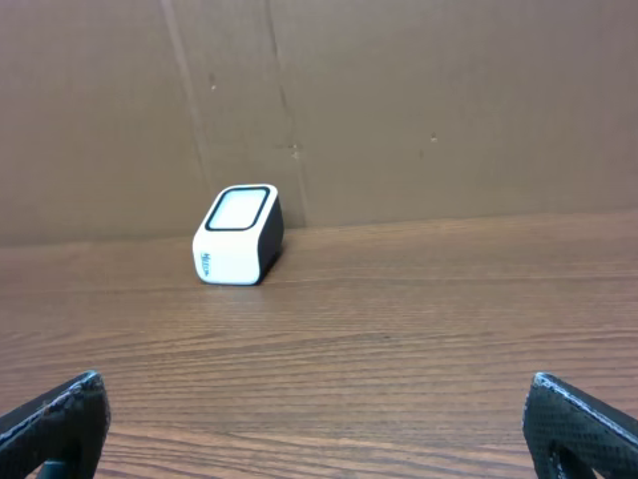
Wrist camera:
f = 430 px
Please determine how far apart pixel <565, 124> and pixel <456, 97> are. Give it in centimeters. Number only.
13.7
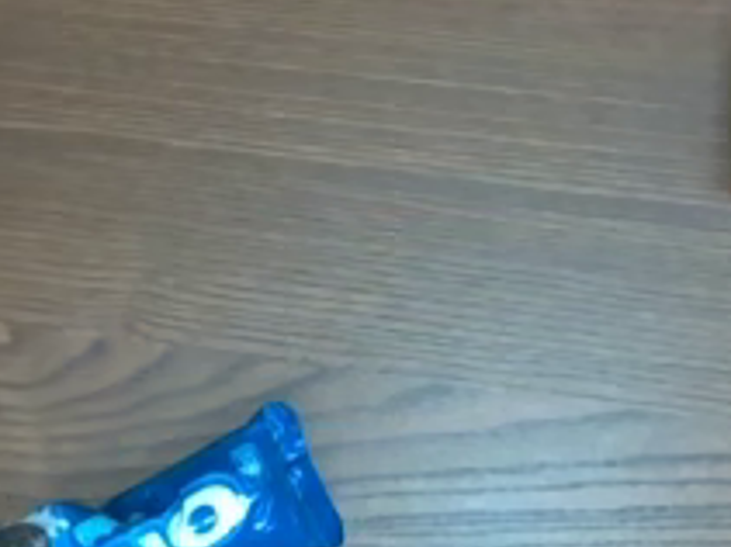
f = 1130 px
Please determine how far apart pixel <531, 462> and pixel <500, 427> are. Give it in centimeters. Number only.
1.9
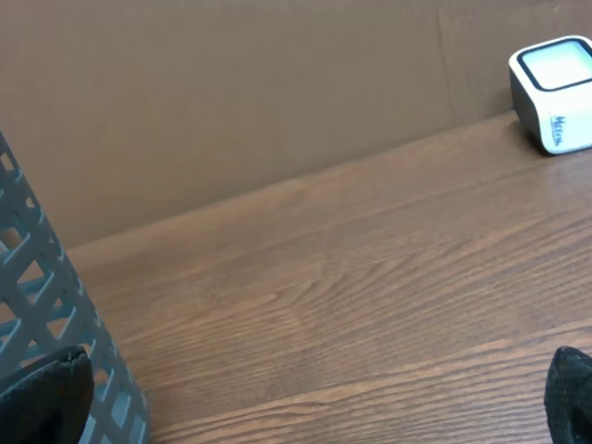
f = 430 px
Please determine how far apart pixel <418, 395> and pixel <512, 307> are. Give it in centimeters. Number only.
9.7
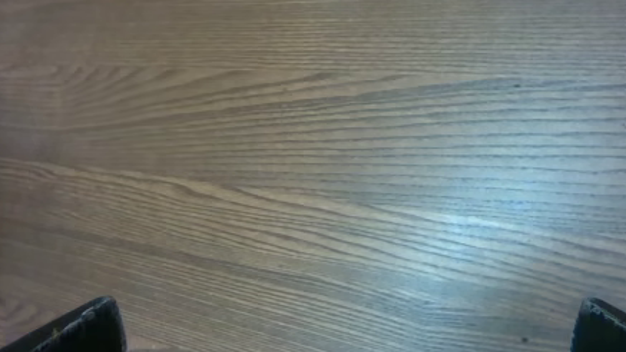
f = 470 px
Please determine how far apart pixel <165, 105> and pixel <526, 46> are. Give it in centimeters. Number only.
37.1
